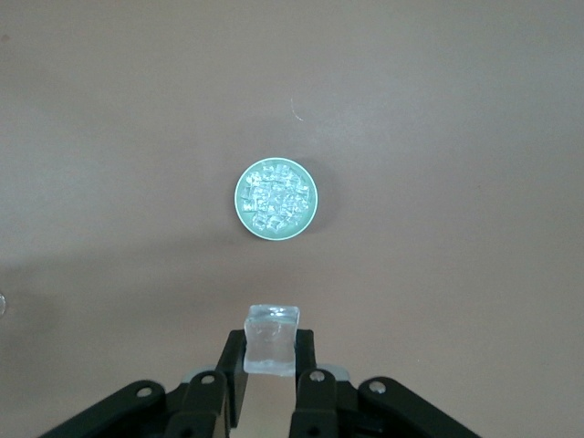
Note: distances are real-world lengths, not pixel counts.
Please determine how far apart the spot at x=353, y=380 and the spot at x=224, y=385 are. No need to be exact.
63cm
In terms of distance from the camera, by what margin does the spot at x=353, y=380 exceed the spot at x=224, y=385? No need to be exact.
56cm
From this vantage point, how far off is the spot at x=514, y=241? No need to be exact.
64cm
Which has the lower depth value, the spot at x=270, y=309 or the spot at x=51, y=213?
The spot at x=270, y=309
